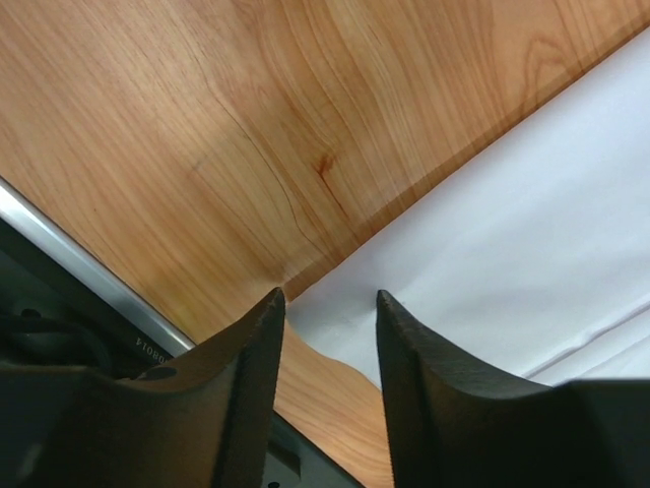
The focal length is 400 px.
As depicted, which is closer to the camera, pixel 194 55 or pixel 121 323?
pixel 194 55

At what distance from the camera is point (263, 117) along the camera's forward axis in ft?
0.42

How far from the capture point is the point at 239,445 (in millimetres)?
75

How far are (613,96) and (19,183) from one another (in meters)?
0.20

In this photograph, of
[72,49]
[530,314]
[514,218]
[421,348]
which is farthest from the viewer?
[530,314]

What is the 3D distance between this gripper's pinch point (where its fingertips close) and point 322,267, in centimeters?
1.5

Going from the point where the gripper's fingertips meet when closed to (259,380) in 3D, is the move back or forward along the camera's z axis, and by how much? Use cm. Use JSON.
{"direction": "back", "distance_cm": 5.5}

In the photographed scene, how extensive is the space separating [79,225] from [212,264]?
0.05 metres

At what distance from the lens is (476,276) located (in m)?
0.16

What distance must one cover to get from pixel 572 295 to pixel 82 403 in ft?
0.62

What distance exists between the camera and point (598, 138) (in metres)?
0.14

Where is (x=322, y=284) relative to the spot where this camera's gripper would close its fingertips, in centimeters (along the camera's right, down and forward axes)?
(-0.3, -0.6, 0.6)

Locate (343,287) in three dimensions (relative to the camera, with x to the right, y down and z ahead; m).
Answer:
(0.005, 0.015, 0.153)

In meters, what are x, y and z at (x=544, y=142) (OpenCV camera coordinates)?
(0.076, -0.037, 0.140)

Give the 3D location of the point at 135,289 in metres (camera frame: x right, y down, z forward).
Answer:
(-0.075, 0.016, 0.151)

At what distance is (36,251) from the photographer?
0.14 meters

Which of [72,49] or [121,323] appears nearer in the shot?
[72,49]

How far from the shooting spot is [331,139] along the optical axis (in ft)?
0.44

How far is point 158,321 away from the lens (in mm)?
159

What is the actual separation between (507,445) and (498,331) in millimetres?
145

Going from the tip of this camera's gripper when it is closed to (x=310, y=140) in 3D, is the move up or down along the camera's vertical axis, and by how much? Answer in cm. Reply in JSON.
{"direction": "up", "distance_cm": 5.6}

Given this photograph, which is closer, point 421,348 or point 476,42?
point 421,348

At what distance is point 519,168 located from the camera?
14.1 centimetres

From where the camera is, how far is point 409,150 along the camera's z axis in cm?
13.9

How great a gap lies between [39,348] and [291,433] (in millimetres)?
119

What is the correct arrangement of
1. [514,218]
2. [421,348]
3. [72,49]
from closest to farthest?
[421,348] < [72,49] < [514,218]
